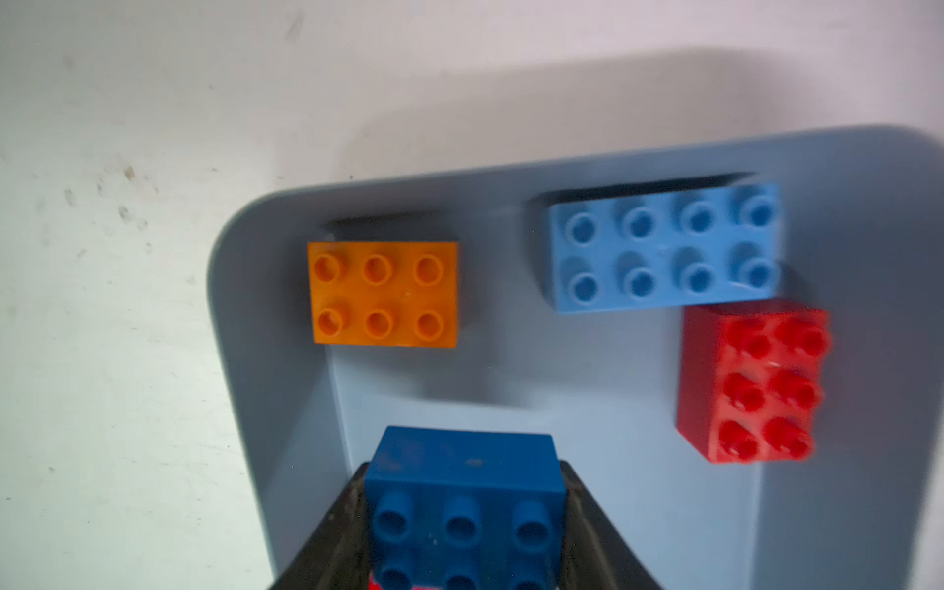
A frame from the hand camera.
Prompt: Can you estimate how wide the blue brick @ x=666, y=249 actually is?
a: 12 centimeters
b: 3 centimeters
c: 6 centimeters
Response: b

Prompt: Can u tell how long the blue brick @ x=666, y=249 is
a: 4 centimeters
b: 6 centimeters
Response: b

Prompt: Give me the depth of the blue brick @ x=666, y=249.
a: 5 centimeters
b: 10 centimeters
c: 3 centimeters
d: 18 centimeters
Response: b

